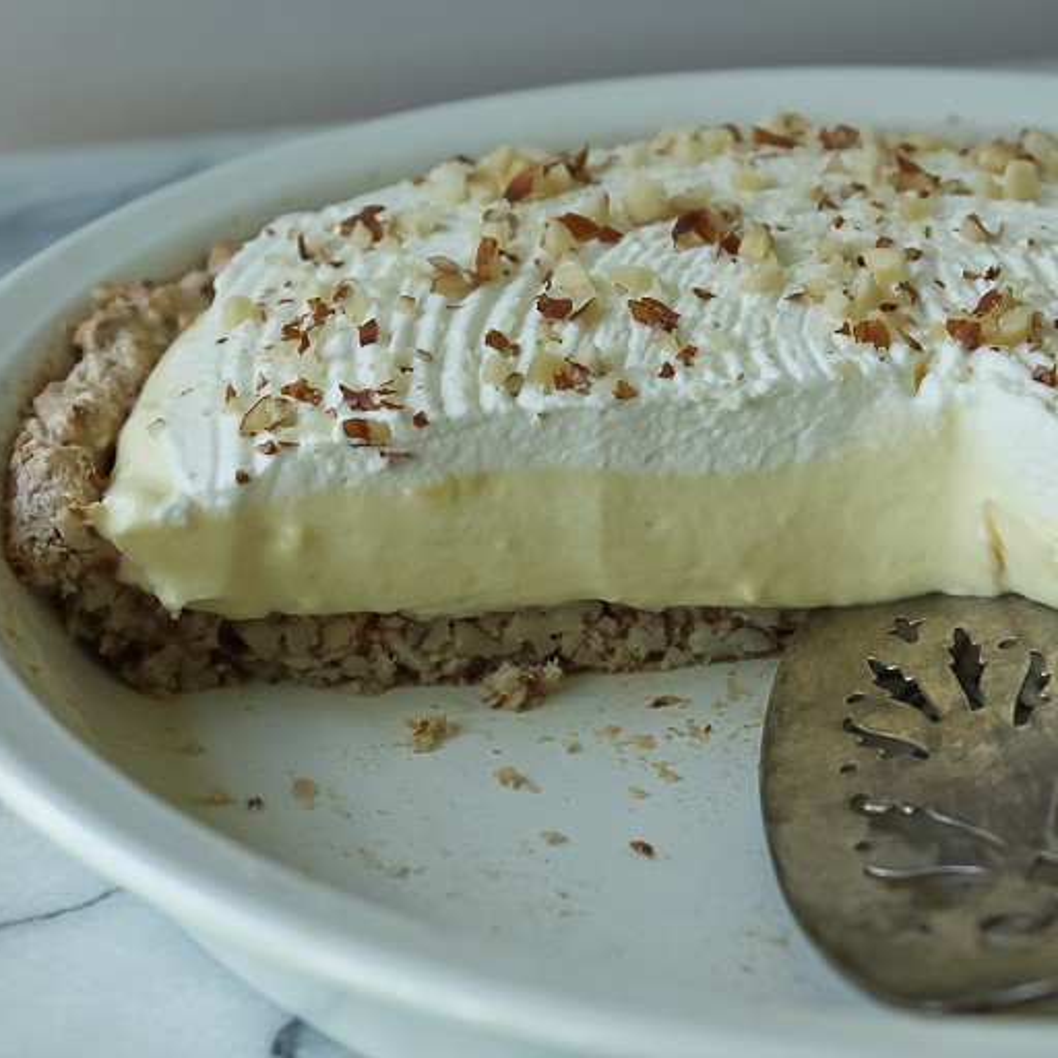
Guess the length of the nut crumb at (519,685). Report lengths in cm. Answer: around 1.0cm
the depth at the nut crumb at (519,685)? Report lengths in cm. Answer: around 34.4cm
